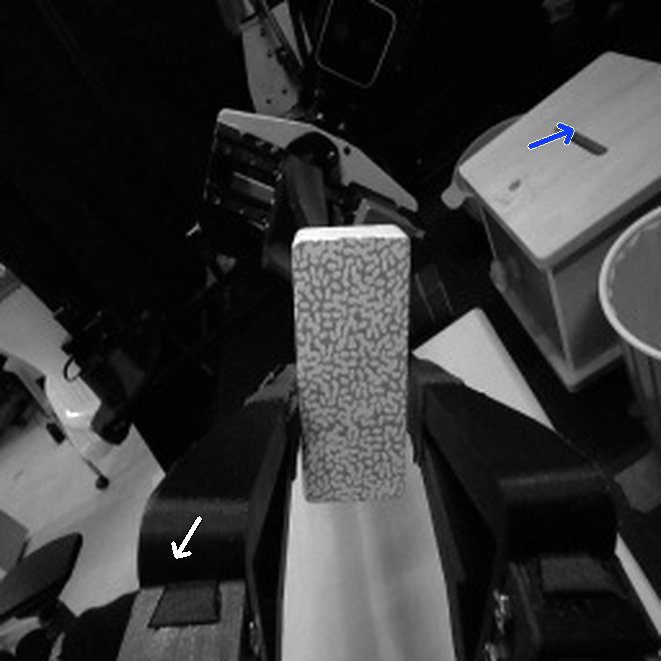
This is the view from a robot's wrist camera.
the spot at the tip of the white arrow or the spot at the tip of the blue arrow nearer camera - the spot at the tip of the white arrow
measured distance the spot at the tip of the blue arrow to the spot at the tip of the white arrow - 34 cm
